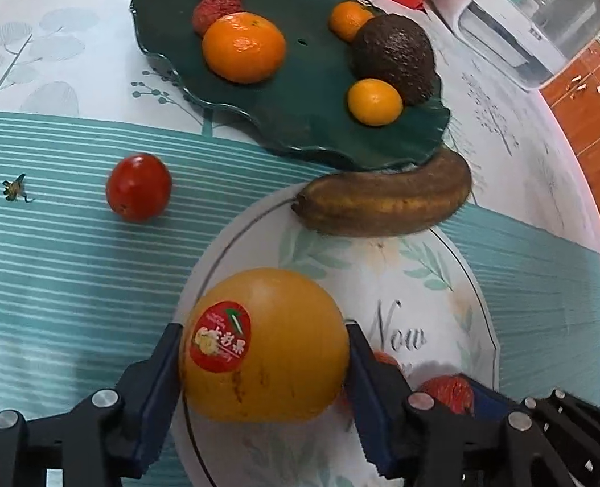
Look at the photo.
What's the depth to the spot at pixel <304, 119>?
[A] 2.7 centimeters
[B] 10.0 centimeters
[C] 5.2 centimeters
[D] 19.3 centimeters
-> D
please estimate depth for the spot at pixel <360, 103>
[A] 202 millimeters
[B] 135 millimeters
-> A
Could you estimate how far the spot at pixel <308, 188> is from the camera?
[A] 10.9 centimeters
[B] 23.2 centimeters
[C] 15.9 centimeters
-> C
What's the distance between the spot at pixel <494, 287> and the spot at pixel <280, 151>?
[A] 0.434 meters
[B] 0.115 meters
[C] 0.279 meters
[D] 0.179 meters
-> D
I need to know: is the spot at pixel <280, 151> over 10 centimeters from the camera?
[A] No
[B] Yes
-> B
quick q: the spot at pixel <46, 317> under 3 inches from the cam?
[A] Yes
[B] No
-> B
